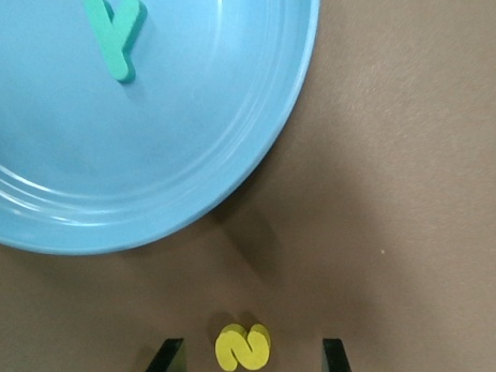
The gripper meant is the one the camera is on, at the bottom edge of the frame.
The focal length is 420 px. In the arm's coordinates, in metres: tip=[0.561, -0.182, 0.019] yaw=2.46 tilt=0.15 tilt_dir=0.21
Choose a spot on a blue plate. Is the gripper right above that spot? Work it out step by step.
Blue plate: at (61, 154)
Spot straight below the gripper: (260, 331)
Error right in the picture ≈ -0.086 m
Error up in the picture ≈ 0.080 m
Picture right, in the arm's axes = (cos(yaw), sin(yaw)) = (cos(2.46), sin(2.46)) = (-0.777, 0.630)
Picture up, in the arm's axes = (-sin(yaw), cos(yaw)) = (-0.630, -0.777)
Move = error right × picture right + error up × picture up = -0.086 × (-0.777, 0.630) + 0.080 × (-0.630, -0.777) = (0.016, -0.116) m
Goal = tip + move = (0.561, -0.182) + (0.016, -0.116) = (0.577, -0.298) m
Distance to move = √(0.016² + (-0.116)²) = 0.117 m
Lined up (within 0.02 m)? 0.117 ≥ 0.02, so no
